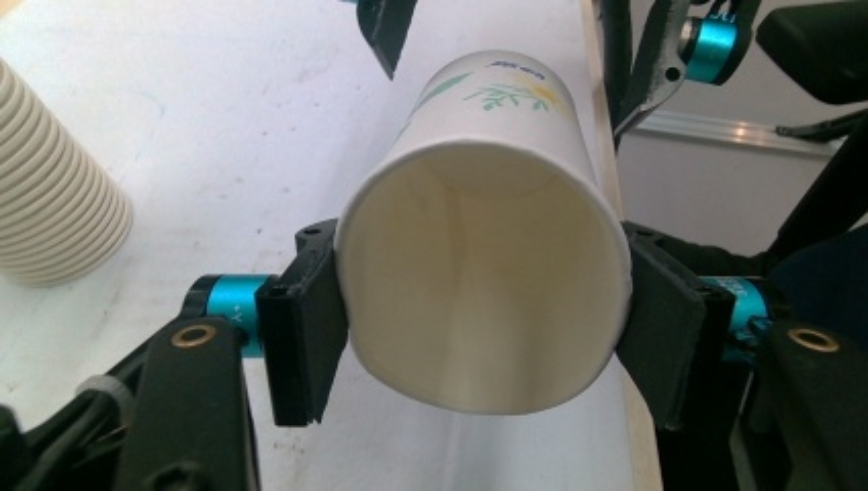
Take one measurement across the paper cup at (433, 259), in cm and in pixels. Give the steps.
Actual size ≈ 5.3 cm
Edge pixels: (344, 294), (600, 196)
Size in pixels = sqrt((600 - 344)^2 + (294 - 196)^2) = 274 px
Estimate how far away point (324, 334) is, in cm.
8.3
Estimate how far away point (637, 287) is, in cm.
8.6
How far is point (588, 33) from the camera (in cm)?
36.1
